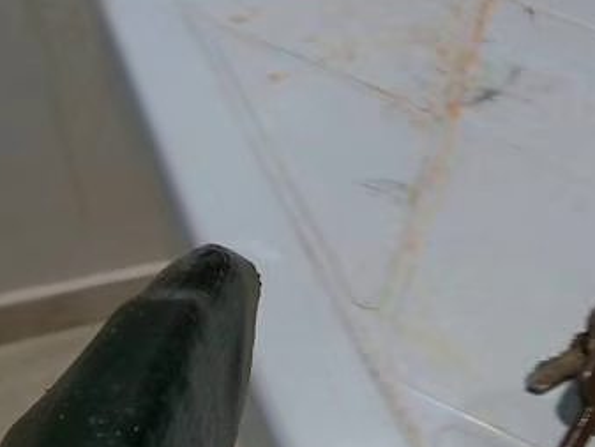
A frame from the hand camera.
Operator: whether the point at (18, 294) is farther from the viewer than the point at (41, 50)
Write 1 for yes and 0 for no.
Robot: 1
Operator: depth check: the point at (551, 250) vs the point at (196, 87), which is farther
Use a full sentence.
Robot: Of the point at (551, 250) and the point at (196, 87), the one sitting further away is the point at (196, 87).
Operator: Depth reading at the point at (542, 380)? Use a full sentence.
Robot: The estimated depth of the point at (542, 380) from the camera is 17.4 centimetres.
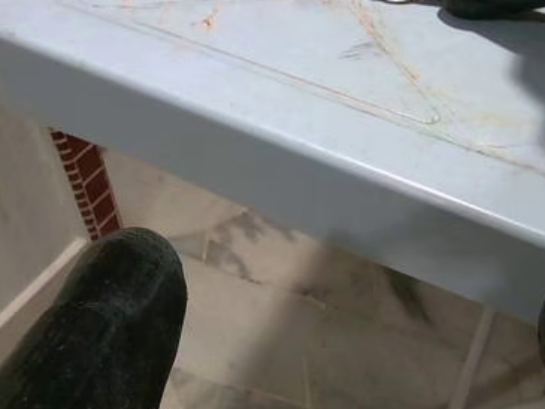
Operator: whether the point at (285, 20) is farther from the viewer than the point at (276, 242)
Write 1 for yes and 0 for no.
Robot: 0
Operator: depth check: the point at (418, 114) vs the point at (484, 33), which is farther
Use a full sentence.
Robot: Of the point at (418, 114) and the point at (484, 33), the one sitting further away is the point at (484, 33).
Operator: Depth reading at the point at (11, 320)? Use a full sentence.
Robot: The estimated depth of the point at (11, 320) from the camera is 90.7 centimetres.
